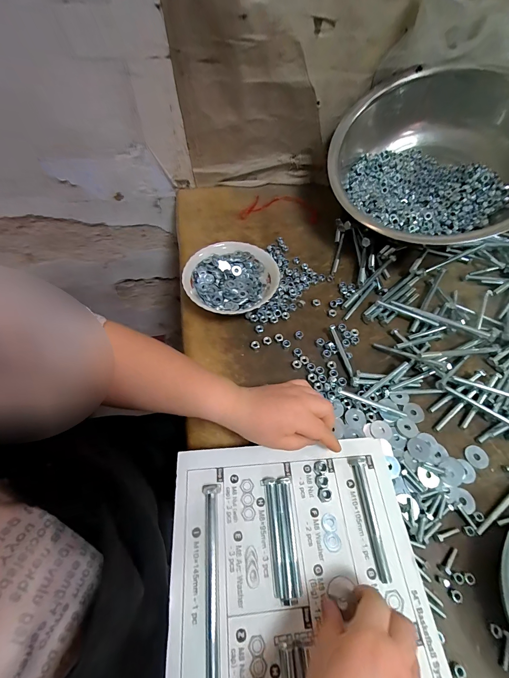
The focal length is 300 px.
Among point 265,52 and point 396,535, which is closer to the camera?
point 396,535

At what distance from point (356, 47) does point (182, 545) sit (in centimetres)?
78.5

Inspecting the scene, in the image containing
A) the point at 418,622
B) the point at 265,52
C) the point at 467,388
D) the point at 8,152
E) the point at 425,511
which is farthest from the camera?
the point at 8,152

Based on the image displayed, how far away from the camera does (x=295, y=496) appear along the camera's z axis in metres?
0.320

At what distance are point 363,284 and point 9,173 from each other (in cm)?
72.5

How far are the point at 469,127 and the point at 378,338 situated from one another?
1.400ft

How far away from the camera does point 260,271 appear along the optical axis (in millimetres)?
497

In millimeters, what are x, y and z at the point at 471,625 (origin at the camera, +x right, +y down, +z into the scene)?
(211, 279, 288)

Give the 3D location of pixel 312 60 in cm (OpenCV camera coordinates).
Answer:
(9.9, -47.8, 50.7)

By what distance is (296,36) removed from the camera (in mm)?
476

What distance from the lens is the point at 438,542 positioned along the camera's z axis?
321 millimetres

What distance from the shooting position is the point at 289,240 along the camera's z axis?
1.907 feet

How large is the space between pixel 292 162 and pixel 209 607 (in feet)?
2.512

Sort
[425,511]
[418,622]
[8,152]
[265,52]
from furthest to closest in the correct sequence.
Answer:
1. [8,152]
2. [265,52]
3. [425,511]
4. [418,622]

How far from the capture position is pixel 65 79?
1.355ft

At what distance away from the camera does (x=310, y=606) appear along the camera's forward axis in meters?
0.273

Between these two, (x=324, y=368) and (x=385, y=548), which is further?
(x=324, y=368)

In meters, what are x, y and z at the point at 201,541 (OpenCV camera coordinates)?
(-0.053, 0.202, 0.295)

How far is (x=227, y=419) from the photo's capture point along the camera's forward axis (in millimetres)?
308

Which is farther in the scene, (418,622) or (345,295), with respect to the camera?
(345,295)

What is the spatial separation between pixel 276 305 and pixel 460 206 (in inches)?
15.22

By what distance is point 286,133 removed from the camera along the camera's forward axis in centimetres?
61.1

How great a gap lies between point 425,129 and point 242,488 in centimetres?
71.4
